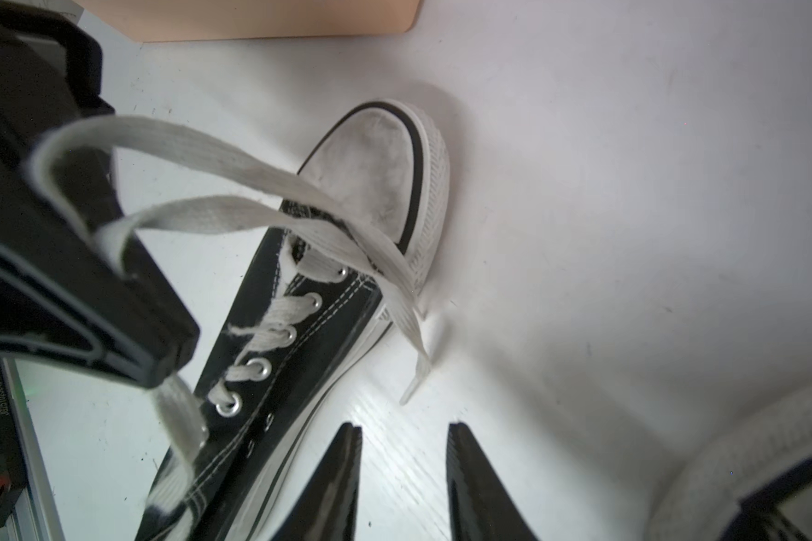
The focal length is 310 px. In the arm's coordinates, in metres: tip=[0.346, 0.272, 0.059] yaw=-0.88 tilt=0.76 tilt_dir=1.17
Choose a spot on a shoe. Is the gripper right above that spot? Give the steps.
Shoe: at (758, 486)
Where the gripper would land: (397, 440)
Gap right in the image ≈ 0.091 m
Gap up in the image ≈ -0.006 m
Image right, in the arm's axes = (cos(yaw), sin(yaw)) = (cos(-0.88), sin(-0.88)) = (0.637, -0.771)
Image up, in the arm's axes = (-sin(yaw), cos(yaw)) = (0.771, 0.637)
Move = gap right × image right + gap up × image up = 0.091 × (0.637, -0.771) + (-0.006) × (0.771, 0.637) = (0.053, -0.074) m
New position = tip + move = (0.346, 0.272) + (0.053, -0.074) = (0.399, 0.198) m
Distance to move = √(0.053² + (-0.074)²) = 0.091 m
Lined up (within 0.02 m)? 0.091 ≥ 0.02, so no
